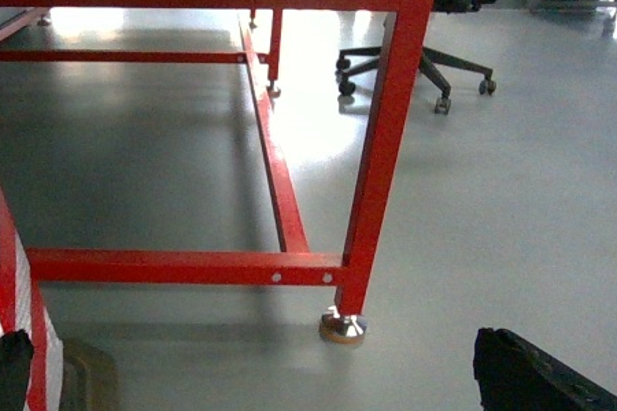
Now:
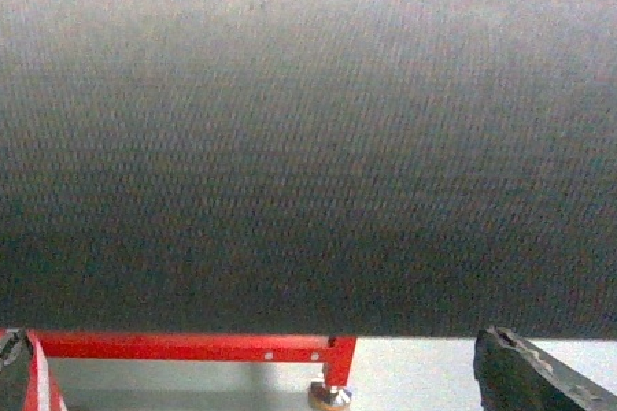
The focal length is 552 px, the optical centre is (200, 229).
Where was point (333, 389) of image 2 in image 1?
[346, 319]
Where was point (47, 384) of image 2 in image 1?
[29, 286]
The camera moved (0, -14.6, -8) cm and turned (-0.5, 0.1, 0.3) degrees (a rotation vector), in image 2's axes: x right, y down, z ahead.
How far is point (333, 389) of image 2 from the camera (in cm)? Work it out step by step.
In image 1: (346, 319)
Lens distortion: small
With the camera's turn undone = (346, 319) rotated by (0.5, -0.1, -0.3) degrees = (345, 313)
Shift in y = 313 - 389 = -76 px
Pixels from centre = 313 - 229 = 84 px
Depth = (focal length * move down - pixels from centre * move ahead) / shift = (552 * (-14.6) - 84 * (-8)) / (-76) = (-8059.2 - (-672)) / (-76) = -7387.2 / (-76) = 97.2 cm
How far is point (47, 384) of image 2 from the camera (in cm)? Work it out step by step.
In image 1: (29, 286)
Lens distortion: small
With the camera's turn undone = (29, 286) rotated by (0.5, -0.1, -0.3) degrees = (28, 282)
Shift in y = 282 - 384 = -102 px
Pixels from centre = 282 - 229 = 53 px
Depth = (focal length * move down - pixels from centre * move ahead) / shift = (552 * (-14.6) - 53 * (-8)) / (-102) = (-8059.2 - (-424)) / (-102) = -7635.2 / (-102) = 74.9 cm
